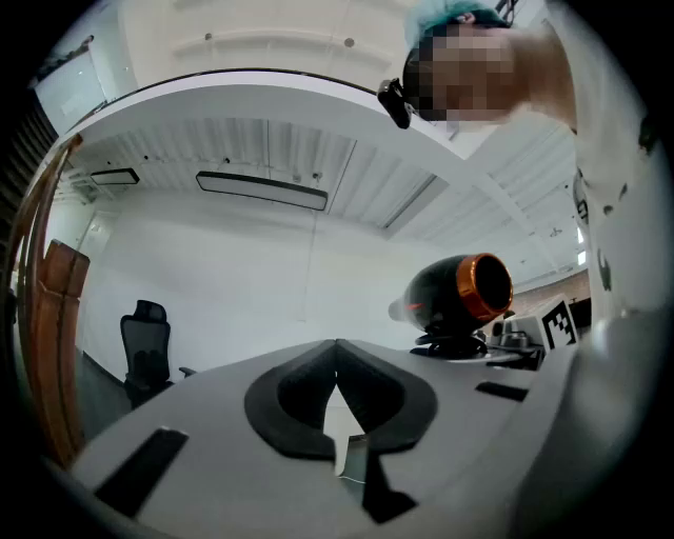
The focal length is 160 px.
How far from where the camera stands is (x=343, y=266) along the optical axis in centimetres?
182.9

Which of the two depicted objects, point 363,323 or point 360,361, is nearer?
point 360,361

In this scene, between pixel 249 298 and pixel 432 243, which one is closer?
pixel 249 298

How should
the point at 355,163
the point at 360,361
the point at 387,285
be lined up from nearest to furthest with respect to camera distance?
1. the point at 360,361
2. the point at 355,163
3. the point at 387,285

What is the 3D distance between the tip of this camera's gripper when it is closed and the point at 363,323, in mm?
1665

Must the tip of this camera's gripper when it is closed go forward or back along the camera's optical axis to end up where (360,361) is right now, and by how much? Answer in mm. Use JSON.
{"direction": "back", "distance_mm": 26}

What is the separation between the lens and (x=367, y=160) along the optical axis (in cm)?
126.8

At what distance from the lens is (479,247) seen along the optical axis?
227.9 cm

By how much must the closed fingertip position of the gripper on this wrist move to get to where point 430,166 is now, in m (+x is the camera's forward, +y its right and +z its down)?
(0.891, 0.730, -0.831)

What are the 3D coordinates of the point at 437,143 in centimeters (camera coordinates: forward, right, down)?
(81.6, 70.9, -85.3)

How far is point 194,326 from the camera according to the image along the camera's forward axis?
3.882ft

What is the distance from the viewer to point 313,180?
1.528m

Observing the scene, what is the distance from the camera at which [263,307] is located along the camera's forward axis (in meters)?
1.446

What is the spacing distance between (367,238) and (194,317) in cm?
217.4

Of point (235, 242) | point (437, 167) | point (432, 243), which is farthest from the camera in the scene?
point (432, 243)

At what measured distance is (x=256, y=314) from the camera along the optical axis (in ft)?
4.613

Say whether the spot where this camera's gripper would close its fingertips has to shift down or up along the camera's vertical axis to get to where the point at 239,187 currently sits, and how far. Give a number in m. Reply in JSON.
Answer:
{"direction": "up", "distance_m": 0.733}

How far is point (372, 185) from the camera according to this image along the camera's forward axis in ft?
5.039

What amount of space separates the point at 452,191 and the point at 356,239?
3.999 feet

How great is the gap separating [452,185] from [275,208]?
6.330 ft

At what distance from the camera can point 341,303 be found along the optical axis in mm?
1667

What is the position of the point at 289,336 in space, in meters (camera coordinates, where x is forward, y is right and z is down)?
(1.415, -0.438, 0.666)

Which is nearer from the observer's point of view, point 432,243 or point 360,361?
point 360,361

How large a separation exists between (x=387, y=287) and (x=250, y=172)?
203.4 centimetres

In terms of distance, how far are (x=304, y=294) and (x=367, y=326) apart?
75.7 centimetres

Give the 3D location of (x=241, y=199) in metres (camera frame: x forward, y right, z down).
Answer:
(1.790, -1.203, -0.874)

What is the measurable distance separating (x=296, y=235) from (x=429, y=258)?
1989mm
